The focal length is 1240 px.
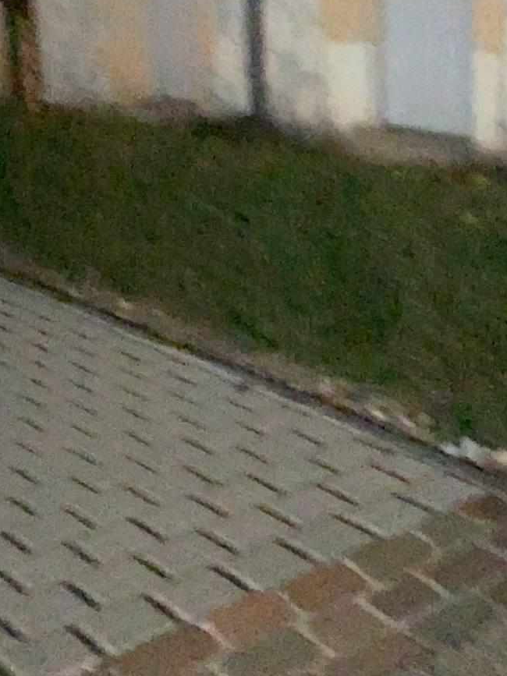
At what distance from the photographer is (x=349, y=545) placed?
3.20m

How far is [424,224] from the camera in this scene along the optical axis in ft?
11.9

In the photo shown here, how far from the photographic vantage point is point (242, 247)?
4361 millimetres

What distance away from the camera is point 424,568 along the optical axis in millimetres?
3056

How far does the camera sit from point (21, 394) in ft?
14.3

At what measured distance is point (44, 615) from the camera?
116 inches

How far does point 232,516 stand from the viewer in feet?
11.1

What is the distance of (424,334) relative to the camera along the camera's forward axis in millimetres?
3682

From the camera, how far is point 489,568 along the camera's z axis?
9.98ft
